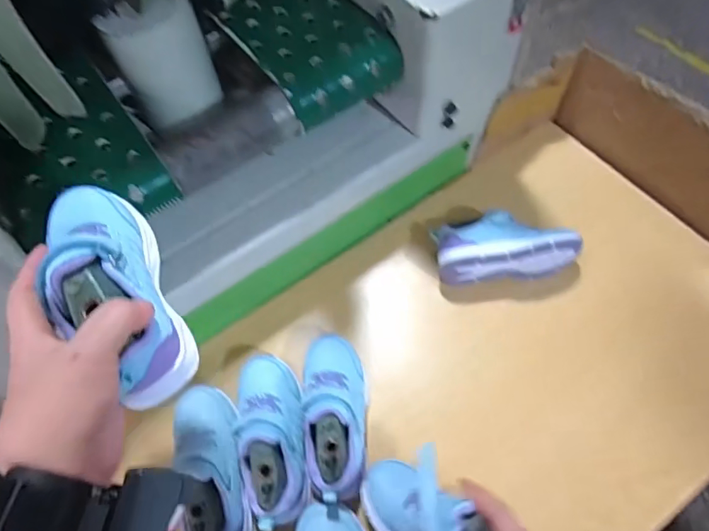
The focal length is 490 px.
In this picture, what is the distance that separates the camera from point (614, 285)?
62.0 cm

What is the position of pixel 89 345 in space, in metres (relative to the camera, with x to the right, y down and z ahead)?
(-0.143, 0.043, 0.261)

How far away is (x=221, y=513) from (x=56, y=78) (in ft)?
1.442

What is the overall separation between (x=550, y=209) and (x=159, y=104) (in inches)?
20.73

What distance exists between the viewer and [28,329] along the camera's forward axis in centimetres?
28.8

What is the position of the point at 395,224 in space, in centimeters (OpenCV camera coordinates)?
(5.9, -5.9, 70.3)

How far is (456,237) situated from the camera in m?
0.636

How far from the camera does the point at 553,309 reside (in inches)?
24.91

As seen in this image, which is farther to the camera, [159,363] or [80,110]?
[80,110]

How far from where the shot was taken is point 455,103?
59.4cm

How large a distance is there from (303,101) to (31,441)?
1.266 ft

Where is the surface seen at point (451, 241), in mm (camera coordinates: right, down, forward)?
(125, -31, 631)

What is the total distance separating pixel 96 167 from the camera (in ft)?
1.531

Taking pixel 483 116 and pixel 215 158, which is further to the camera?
pixel 483 116

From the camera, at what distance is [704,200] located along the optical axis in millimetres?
650

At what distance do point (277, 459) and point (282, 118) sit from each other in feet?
1.139

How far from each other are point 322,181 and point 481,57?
9.09 inches

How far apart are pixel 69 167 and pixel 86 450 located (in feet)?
1.069

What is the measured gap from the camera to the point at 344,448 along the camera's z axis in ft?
1.656

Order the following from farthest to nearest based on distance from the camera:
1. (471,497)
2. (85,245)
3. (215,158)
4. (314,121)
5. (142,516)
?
1. (314,121)
2. (215,158)
3. (471,497)
4. (85,245)
5. (142,516)

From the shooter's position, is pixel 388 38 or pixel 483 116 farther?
pixel 483 116

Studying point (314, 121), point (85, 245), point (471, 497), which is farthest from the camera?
point (314, 121)

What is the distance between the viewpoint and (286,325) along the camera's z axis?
0.643 meters
